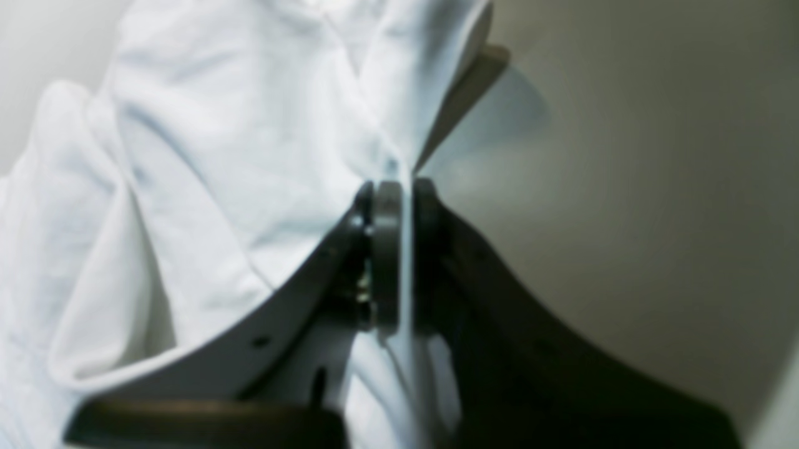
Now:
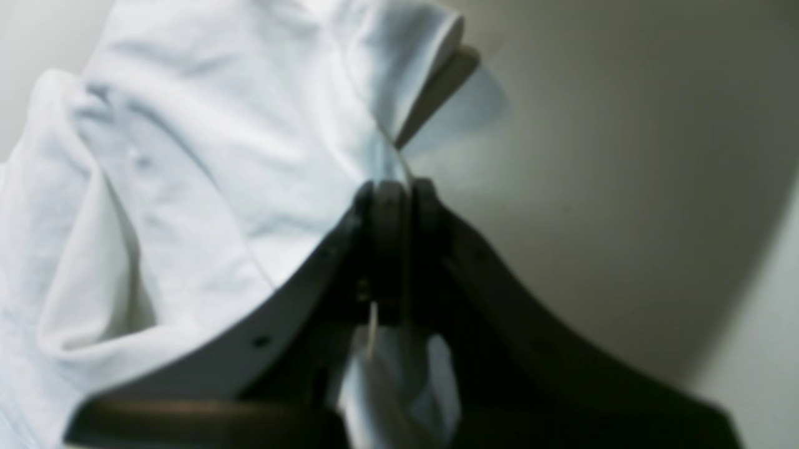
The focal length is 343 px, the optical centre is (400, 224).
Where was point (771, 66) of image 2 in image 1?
out of view
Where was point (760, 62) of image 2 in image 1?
out of view
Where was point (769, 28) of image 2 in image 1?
out of view
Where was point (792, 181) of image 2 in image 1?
out of view
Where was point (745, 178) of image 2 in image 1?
out of view
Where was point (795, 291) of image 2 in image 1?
out of view
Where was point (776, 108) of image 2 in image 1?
out of view
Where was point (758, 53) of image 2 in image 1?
out of view
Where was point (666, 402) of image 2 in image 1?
on the gripper
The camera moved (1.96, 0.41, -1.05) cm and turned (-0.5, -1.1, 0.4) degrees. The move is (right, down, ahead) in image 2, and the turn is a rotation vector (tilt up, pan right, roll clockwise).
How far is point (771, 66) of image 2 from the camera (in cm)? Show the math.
Match in image 1: out of view, so can't triangulate
Depth ≈ 8.8 cm
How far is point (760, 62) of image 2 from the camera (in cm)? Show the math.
Match in image 1: out of view, so can't triangulate
Depth ≈ 8.9 cm
